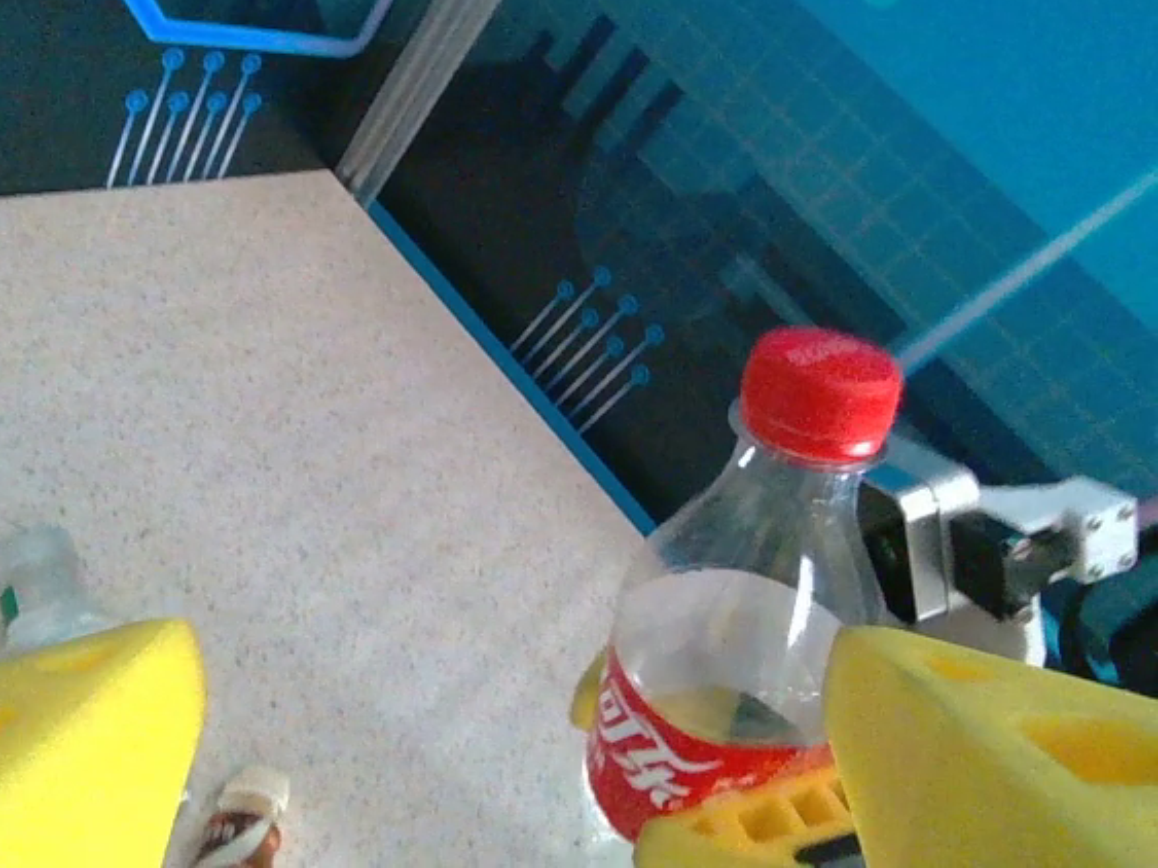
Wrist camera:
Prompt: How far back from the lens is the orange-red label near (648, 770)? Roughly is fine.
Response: 19 centimetres

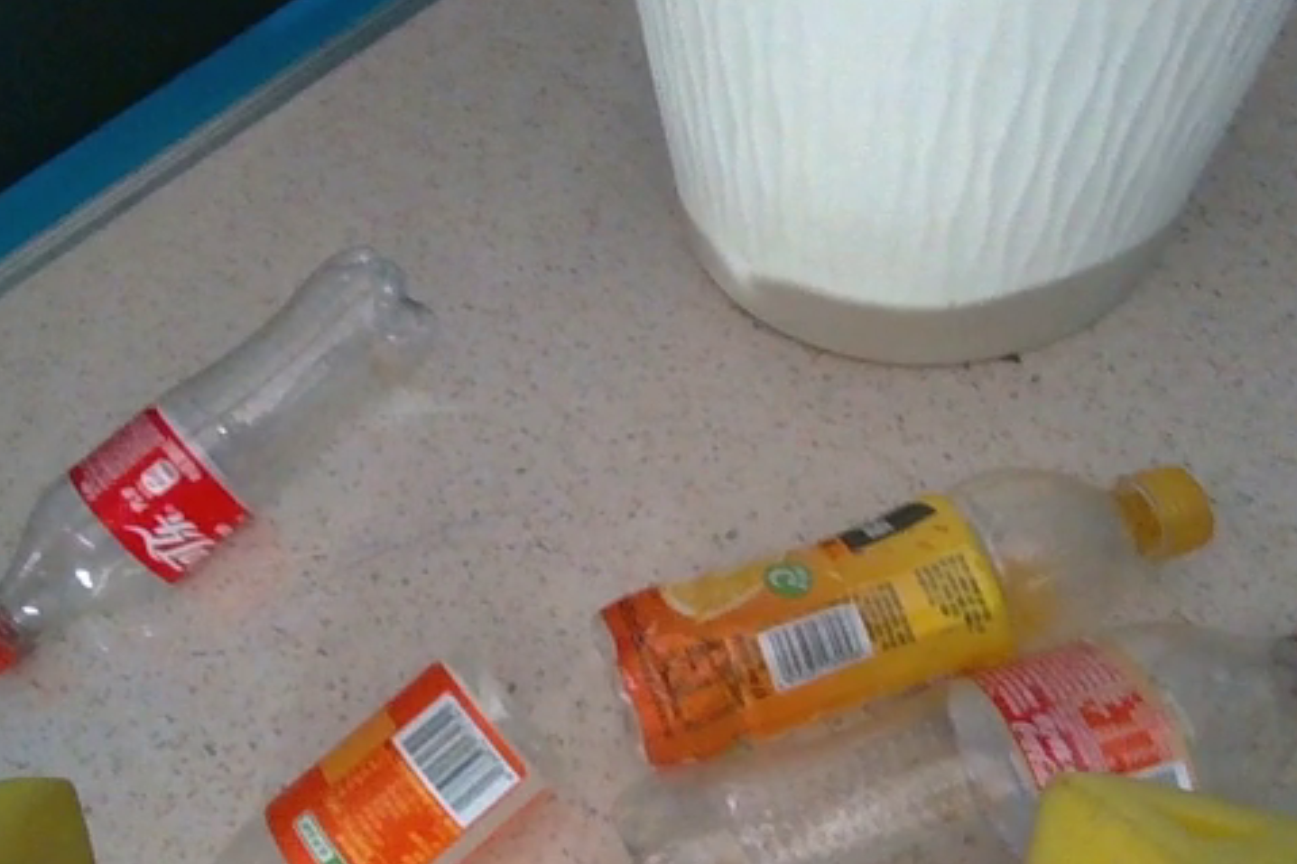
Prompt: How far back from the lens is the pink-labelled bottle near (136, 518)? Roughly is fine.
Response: 42 centimetres

